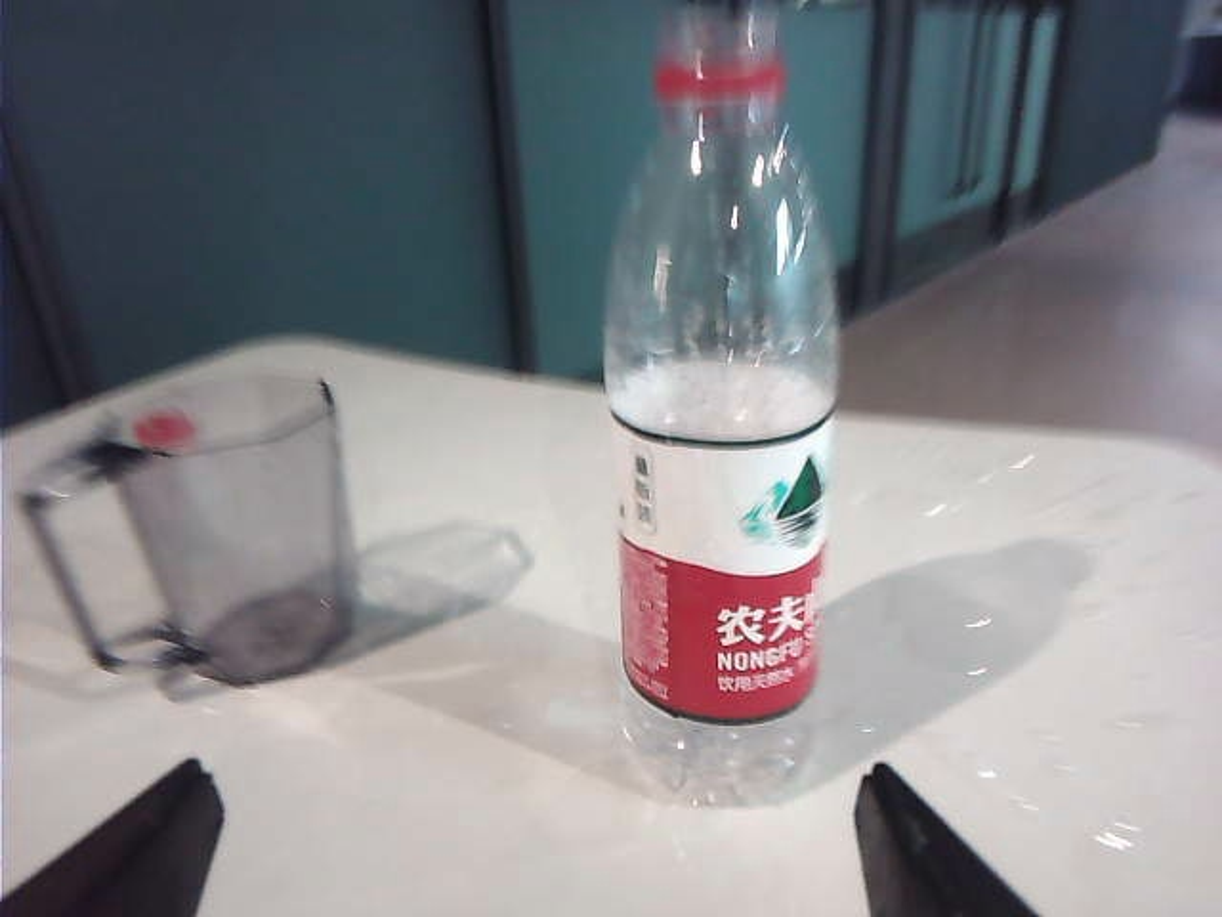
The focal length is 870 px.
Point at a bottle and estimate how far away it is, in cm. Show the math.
Pixel: (718, 342)
Endpoints: (610, 403), (833, 403)
Apparent size = 833 - 610 = 223 px
Physical size ~ 5.9 cm
Depth = focal length * physical size / apparent size = 870 * 5.9 / 223 = 23.0 cm
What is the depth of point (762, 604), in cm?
23.7
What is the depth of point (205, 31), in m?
1.380
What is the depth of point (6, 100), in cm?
119.4
